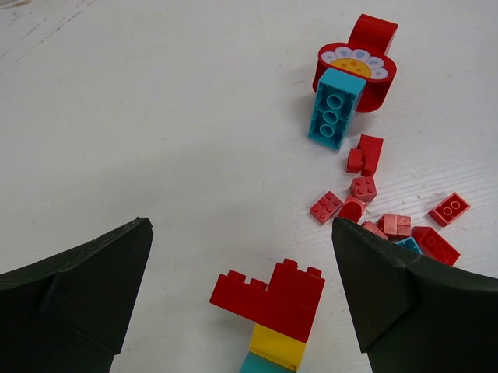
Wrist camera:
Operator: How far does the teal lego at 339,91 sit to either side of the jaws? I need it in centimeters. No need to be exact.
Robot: right 7 centimeters
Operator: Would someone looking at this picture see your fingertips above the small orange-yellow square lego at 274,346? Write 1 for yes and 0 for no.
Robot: 1
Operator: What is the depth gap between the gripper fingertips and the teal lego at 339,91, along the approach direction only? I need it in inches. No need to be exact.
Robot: 5 inches
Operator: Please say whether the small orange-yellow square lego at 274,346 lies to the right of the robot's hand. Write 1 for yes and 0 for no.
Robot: 1
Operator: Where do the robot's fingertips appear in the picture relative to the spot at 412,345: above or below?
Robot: above
